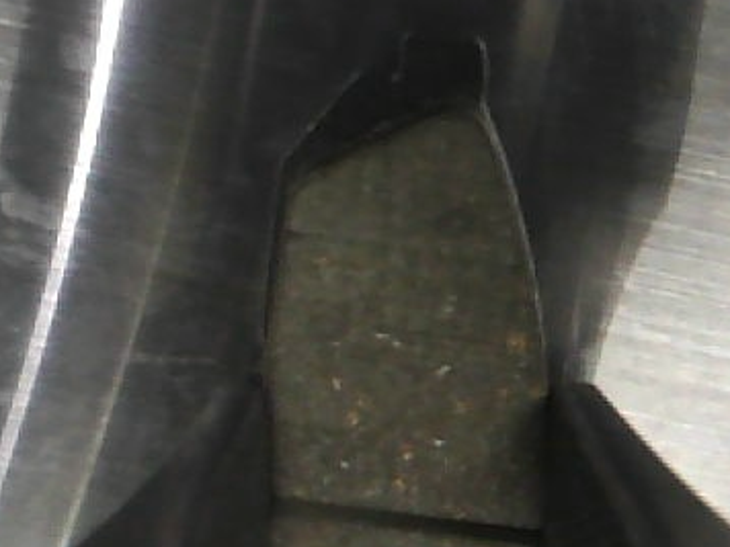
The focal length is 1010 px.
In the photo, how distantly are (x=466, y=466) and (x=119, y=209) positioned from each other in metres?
0.06

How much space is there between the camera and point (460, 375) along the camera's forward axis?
0.12m

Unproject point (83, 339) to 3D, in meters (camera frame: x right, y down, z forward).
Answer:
(-0.039, 0.009, 0.144)

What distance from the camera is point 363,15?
131 millimetres

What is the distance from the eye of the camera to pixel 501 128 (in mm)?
134

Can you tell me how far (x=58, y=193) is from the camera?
0.14 meters

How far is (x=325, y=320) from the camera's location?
4.88 inches

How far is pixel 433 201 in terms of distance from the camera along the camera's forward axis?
121mm

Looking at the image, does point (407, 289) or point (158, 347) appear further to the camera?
point (158, 347)

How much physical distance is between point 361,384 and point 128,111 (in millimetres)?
48

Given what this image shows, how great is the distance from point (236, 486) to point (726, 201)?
73 mm

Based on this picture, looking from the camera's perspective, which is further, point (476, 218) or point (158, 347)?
point (158, 347)

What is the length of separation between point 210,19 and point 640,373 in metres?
0.07

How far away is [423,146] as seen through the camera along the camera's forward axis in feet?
0.39

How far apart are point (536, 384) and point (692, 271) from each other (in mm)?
29

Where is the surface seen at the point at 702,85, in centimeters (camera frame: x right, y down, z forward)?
(4.4, -2.5, 13.0)

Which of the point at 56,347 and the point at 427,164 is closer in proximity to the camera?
the point at 427,164

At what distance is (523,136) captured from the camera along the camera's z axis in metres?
0.13

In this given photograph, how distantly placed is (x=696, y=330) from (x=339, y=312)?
0.05 meters

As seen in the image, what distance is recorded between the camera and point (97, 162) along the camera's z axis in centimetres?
13.6

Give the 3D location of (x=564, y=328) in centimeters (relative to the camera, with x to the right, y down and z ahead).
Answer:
(2.8, 0.8, 14.0)
